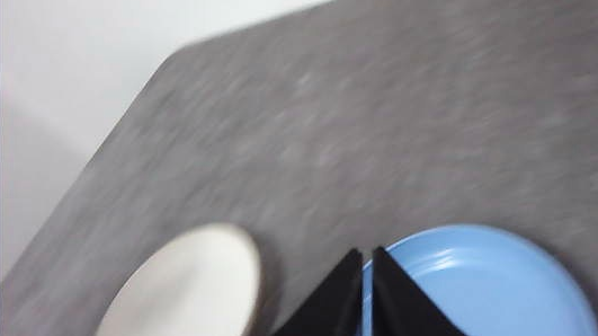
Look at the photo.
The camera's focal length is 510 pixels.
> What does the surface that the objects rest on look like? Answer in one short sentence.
It is a mottled grey surface.
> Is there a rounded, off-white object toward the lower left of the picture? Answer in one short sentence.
Yes, a rounded off-white object is at the lower left.
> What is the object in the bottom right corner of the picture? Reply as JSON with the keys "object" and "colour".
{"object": "plate", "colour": "blue"}
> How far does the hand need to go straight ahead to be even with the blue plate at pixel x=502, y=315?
185 millimeters more.
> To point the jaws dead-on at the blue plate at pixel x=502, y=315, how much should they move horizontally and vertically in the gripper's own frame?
Roughly 96 millimeters right and 170 millimeters down.
